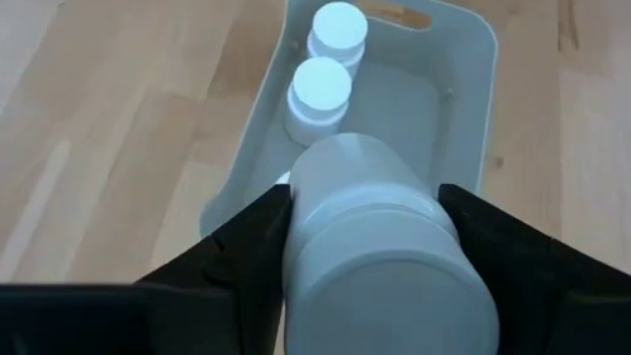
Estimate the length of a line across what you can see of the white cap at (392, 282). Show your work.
Physical size: about 3.3 cm
Edges: (289, 282), (482, 282)
Apparent size = 482 - 289 = 193 px
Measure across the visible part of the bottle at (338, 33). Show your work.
Physical size: about 3.9 cm
Edges: (331, 57), (349, 4)
Apparent size = sqrt((349 - 331)^2 + (57 - 4)^2) = 56 px
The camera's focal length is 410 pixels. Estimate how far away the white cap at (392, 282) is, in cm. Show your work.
Depth = focal length * physical size / apparent size = 410 * 3.3 / 193 = 7.0 cm
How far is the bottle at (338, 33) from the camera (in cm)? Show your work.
Depth = focal length * physical size / apparent size = 410 * 3.9 / 56 = 28.6 cm
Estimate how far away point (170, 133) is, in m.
0.308
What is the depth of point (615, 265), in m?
0.296
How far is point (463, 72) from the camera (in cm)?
29.7
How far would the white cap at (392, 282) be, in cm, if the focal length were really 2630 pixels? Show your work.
Depth = focal length * physical size / apparent size = 2630 * 3.3 / 193 = 45.0 cm
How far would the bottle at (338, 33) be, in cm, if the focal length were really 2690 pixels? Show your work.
Depth = focal length * physical size / apparent size = 2690 * 3.9 / 56 = 187.3 cm
